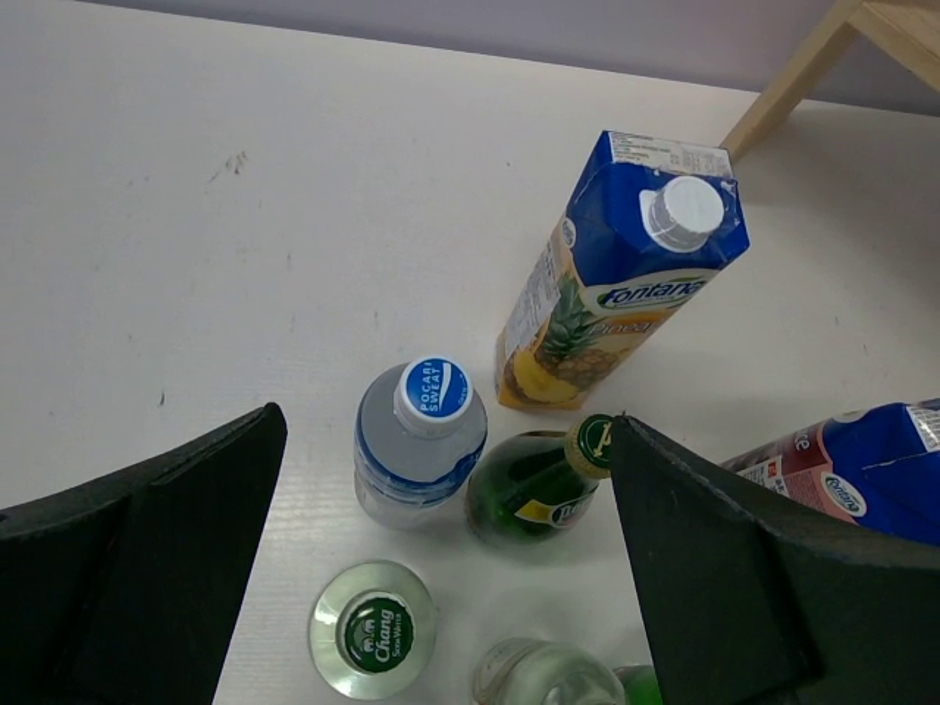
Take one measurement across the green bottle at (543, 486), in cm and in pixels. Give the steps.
Physical span ~ 5.9 cm
Edges: (529, 432), (556, 534)
Span in the image = sqrt((556 - 529)**2 + (534 - 432)**2) = 106 px
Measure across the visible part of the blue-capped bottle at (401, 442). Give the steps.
Physical span ~ 5.9 cm
Edges: (356, 442), (483, 442)
Span in the image = 483 - 356 = 127 px
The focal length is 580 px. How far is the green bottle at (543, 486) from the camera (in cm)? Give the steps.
Depth = focal length * physical span / span in the image = 580 * 5.9 / 106 = 32.3 cm
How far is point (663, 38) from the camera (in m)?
0.597
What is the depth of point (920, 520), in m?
0.241
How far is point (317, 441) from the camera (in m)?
0.413
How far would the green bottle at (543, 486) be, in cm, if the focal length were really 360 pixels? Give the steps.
Depth = focal length * physical span / span in the image = 360 * 5.9 / 106 = 20.0 cm
